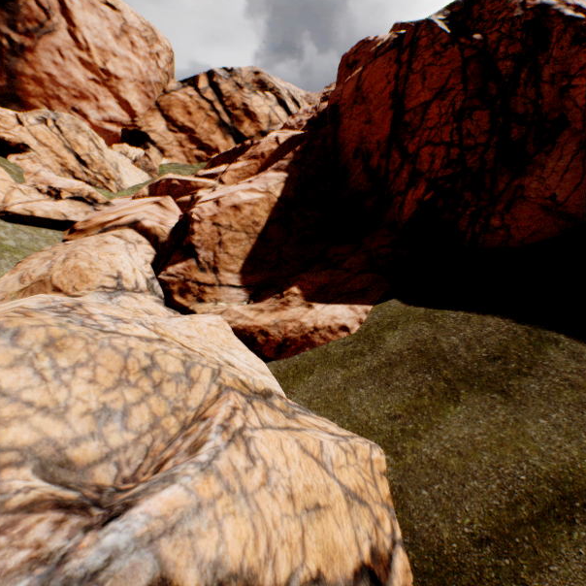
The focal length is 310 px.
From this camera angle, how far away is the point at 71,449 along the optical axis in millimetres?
3552

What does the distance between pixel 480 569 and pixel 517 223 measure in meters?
12.0

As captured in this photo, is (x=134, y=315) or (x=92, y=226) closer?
(x=134, y=315)

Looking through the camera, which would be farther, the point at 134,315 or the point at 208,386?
the point at 134,315

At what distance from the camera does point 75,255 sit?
11498 millimetres

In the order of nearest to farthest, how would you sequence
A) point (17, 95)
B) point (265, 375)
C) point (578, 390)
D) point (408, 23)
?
point (578, 390)
point (265, 375)
point (17, 95)
point (408, 23)

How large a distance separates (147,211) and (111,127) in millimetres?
24971

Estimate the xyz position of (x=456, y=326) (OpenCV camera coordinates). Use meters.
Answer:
(5.23, 1.08, 9.77)

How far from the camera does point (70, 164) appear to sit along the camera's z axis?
22928 mm

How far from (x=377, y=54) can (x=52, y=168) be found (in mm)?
22325

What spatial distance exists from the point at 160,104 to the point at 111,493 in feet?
144

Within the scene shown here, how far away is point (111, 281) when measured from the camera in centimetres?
1169

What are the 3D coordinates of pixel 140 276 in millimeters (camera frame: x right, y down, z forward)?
(-6143, -669, 12687)

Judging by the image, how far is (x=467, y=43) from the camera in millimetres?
14108

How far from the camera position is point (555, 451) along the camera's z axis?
6547 millimetres

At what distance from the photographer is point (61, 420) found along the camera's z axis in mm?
3654

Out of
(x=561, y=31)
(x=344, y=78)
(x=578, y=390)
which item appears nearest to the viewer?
(x=578, y=390)

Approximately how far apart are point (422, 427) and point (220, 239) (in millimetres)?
11027

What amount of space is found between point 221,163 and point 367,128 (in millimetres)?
11549

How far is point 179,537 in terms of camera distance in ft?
8.92

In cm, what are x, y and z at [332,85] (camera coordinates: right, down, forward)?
(653, -3392, 5148)

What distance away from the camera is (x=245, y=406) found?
5.25m

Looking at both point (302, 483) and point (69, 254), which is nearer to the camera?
point (302, 483)
